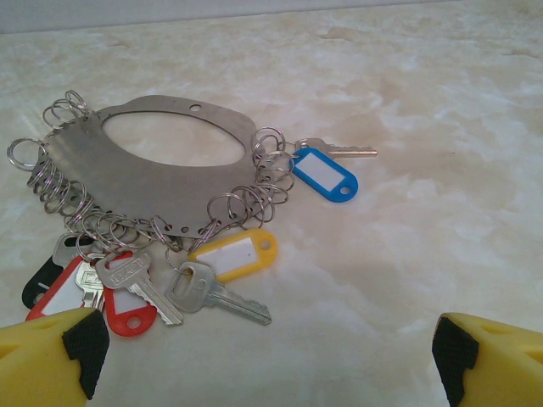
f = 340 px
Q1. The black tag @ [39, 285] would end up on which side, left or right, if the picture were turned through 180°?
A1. right

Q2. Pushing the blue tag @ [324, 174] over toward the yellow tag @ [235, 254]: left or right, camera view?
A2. left

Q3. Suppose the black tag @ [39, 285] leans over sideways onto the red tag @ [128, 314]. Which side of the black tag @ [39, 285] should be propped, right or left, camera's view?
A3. right

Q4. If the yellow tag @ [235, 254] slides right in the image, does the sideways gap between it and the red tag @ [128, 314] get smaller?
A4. no

